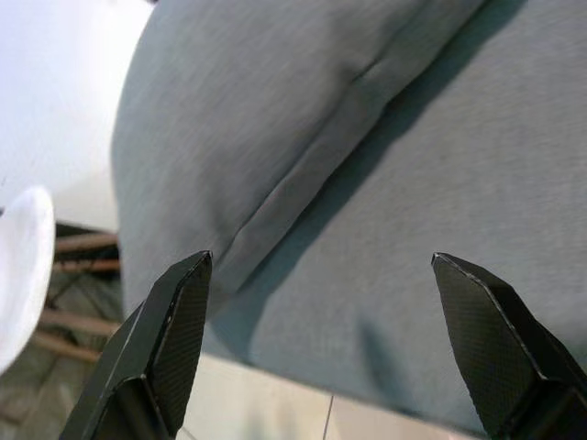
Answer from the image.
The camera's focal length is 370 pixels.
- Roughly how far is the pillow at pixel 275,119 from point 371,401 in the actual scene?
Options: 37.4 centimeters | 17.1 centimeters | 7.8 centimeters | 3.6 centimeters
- 17.1 centimeters
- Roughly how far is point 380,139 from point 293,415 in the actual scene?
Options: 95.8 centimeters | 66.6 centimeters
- 66.6 centimeters
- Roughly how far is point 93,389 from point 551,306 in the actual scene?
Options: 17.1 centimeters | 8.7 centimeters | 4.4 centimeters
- 17.1 centimeters
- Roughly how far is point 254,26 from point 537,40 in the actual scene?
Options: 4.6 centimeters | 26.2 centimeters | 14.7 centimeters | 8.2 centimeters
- 14.7 centimeters
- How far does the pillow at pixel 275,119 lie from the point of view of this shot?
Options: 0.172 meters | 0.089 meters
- 0.172 meters
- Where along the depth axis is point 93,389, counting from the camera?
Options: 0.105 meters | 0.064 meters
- 0.064 meters
